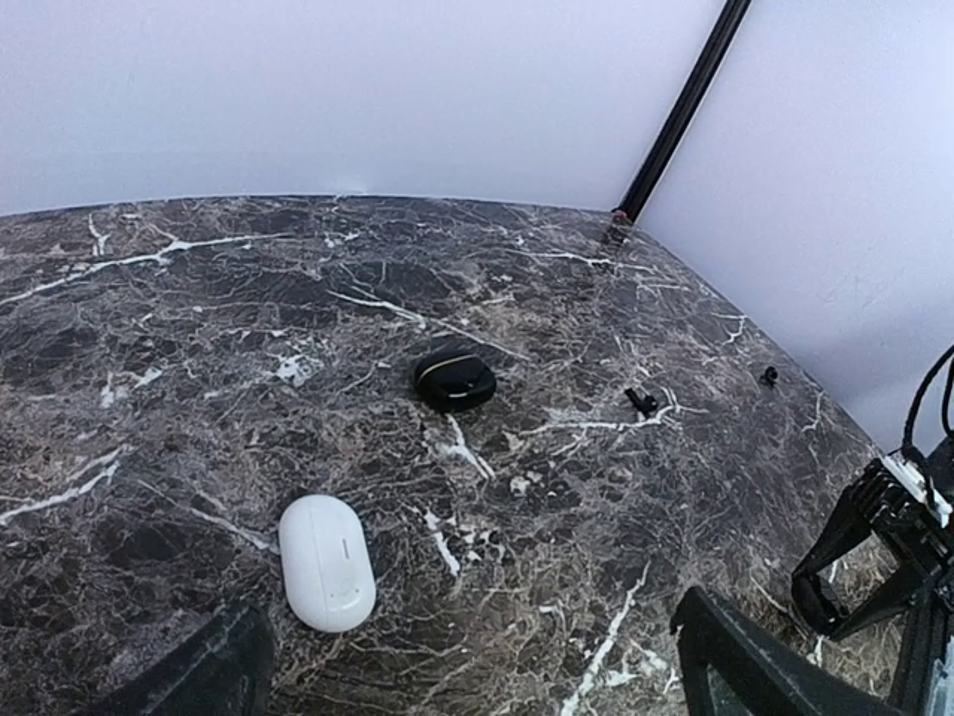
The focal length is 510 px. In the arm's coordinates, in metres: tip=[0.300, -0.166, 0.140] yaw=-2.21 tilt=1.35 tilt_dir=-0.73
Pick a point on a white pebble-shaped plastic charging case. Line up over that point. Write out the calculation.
White pebble-shaped plastic charging case: pixel (325, 566)
Spot straight below the gripper: below the picture
Gap right in the picture ≈ -0.026 m
Gap up in the picture ≈ 0.065 m
Picture right, in the arm's axes = (cos(yaw), sin(yaw)) = (cos(-2.21), sin(-2.21)) = (-0.597, -0.803)
Picture up, in the arm's axes = (-sin(yaw), cos(yaw)) = (0.803, -0.597)
Move = gap right · picture right + gap up · picture up = -0.026 · (-0.597, -0.803) + 0.065 · (0.803, -0.597) = (0.068, -0.018) m
Goal = tip + move = (0.300, -0.166) + (0.068, -0.018) = (0.368, -0.184) m
Length of the move = √(0.068² + (-0.018)²) = 0.070 m
Already lined up (within 0.02 m)? 0.070 ≥ 0.02, so no
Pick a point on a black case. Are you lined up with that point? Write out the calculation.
Black case: pixel (455, 381)
Spot straight below the gripper: below the picture
Gap right in the picture ≈ 0.030 m
Gap up in the picture ≈ 0.211 m
Picture right, in the arm's axes = (cos(yaw), sin(yaw)) = (cos(-2.21), sin(-2.21)) = (-0.597, -0.803)
Picture up, in the arm's axes = (-sin(yaw), cos(yaw)) = (0.803, -0.597)
Move = gap right · picture right + gap up · picture up = 0.030 · (-0.597, -0.803) + 0.211 · (0.803, -0.597) = (0.152, -0.150) m
Goal = tip + move = (0.300, -0.166) + (0.152, -0.150) = (0.452, -0.316) m
Length of the move = √(0.152² + (-0.150)²) = 0.214 m
Lined up (within 0.02 m)? 0.214 ≥ 0.02, so no
